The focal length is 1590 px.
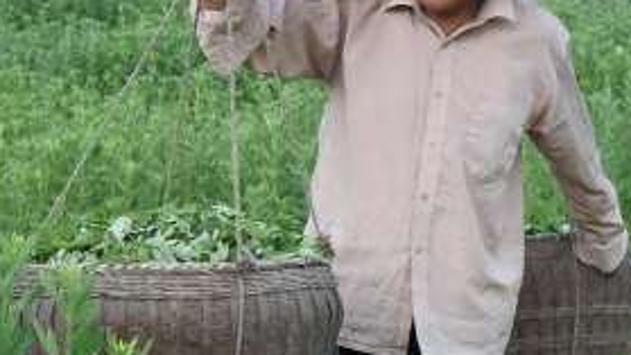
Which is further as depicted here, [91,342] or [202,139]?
[202,139]

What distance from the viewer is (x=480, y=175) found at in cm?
343

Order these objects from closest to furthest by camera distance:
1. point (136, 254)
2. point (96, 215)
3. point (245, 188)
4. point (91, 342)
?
point (91, 342) → point (136, 254) → point (96, 215) → point (245, 188)

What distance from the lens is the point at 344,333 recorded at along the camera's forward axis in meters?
3.48

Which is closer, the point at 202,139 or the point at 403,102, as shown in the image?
the point at 403,102

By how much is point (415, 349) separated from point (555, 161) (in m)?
0.59

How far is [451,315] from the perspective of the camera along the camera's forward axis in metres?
3.39

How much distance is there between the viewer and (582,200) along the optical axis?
3941 mm

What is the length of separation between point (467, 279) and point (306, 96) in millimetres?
5107

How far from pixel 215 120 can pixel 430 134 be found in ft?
15.8

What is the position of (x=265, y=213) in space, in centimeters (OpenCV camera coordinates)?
(-18, 13, 560)

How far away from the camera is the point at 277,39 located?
351 cm

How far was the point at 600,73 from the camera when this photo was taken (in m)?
9.50

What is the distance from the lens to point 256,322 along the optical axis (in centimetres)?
289

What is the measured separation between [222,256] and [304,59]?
608mm

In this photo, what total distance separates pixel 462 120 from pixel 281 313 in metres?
0.73

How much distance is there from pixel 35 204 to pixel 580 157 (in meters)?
2.63

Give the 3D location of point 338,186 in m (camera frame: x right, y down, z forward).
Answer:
(0.05, 0.02, 3.56)

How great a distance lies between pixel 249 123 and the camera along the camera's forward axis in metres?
8.00

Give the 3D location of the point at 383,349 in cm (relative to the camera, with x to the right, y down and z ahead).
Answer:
(14, 37, 343)

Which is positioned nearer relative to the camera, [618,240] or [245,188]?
[618,240]

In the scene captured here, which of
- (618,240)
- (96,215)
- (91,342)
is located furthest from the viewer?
(96,215)

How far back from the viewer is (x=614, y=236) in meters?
4.11
